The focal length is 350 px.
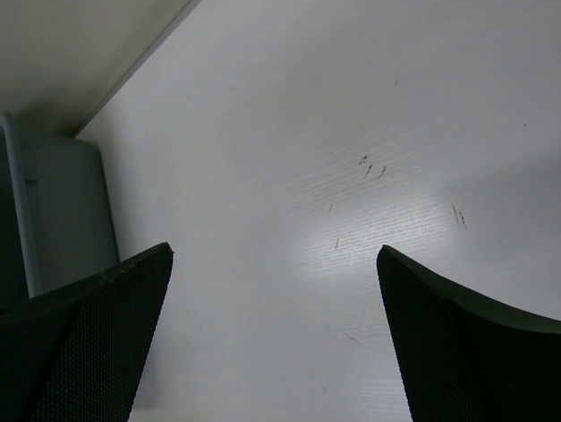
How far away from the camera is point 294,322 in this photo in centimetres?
39.5

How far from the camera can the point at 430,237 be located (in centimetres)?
29.9

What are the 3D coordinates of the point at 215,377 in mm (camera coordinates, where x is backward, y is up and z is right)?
(-487, -230, -91)

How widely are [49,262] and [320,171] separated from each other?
0.428m

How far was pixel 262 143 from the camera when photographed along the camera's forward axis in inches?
16.06

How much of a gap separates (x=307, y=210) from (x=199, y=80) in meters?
0.241

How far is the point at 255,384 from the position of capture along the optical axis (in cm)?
43.9

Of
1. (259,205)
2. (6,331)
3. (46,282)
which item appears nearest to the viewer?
(6,331)

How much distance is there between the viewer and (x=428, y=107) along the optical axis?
293mm

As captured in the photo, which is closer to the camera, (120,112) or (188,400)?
(188,400)

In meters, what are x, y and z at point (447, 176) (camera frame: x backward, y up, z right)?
(-0.287, 0.029, 0.139)

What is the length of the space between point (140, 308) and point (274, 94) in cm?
32.3

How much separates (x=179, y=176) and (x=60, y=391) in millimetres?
449

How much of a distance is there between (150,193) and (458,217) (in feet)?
1.458

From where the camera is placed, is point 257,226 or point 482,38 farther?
point 257,226

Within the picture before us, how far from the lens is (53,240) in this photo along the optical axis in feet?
1.745

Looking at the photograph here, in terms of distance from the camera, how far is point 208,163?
46.8cm

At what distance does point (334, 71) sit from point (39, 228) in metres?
0.473

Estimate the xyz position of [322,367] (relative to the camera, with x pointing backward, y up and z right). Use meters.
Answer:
(-0.376, -0.168, 0.045)

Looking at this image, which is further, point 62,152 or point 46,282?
point 62,152

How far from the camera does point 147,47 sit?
566 millimetres

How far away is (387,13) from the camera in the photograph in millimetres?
309

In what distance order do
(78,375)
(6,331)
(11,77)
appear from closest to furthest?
(6,331) < (78,375) < (11,77)
